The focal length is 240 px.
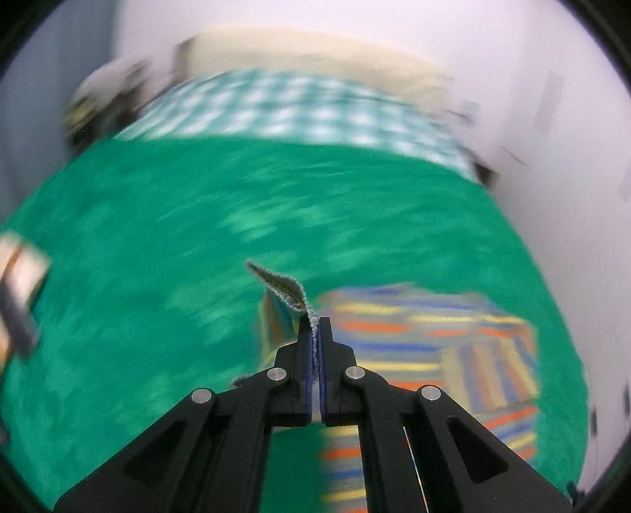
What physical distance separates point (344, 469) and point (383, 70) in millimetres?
1587

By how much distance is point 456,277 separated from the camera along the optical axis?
1.319 feet

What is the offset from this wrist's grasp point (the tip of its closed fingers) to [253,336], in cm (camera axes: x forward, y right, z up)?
(15.1, -7.1, -5.5)

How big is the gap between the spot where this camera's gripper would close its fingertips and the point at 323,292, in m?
0.208

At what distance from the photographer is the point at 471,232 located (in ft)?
1.716

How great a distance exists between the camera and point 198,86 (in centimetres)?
98.7

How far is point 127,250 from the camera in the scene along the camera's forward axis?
12.97 inches

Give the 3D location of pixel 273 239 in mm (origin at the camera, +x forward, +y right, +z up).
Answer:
(398, -64, 37)

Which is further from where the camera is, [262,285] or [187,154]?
[187,154]

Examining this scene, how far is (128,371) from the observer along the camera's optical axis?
8.36 inches

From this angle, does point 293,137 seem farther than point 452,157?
No

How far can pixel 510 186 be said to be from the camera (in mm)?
1251

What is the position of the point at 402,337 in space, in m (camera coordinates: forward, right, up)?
(0.307, 0.124, -0.103)

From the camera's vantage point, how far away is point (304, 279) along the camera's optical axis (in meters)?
0.347

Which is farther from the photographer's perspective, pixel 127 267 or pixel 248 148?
pixel 248 148

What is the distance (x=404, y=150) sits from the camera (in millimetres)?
856

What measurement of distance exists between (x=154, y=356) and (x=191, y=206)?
0.297 metres

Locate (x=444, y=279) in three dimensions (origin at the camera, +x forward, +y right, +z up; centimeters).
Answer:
(39.3, 23.8, -3.1)

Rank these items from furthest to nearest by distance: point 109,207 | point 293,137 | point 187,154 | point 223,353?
1. point 293,137
2. point 187,154
3. point 109,207
4. point 223,353

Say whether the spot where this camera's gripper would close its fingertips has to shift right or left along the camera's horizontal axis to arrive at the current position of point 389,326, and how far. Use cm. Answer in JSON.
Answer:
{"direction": "right", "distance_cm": 10.7}

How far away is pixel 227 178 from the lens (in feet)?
1.687

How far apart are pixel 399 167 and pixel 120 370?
0.845 m

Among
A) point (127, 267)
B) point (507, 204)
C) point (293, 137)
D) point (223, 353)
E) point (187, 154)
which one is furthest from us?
point (507, 204)

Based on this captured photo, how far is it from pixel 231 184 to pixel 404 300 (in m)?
0.420

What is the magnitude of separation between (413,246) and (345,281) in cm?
18.0

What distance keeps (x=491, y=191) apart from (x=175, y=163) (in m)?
1.996

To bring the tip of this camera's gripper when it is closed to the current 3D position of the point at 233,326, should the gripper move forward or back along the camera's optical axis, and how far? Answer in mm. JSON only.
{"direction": "forward", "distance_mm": 155}
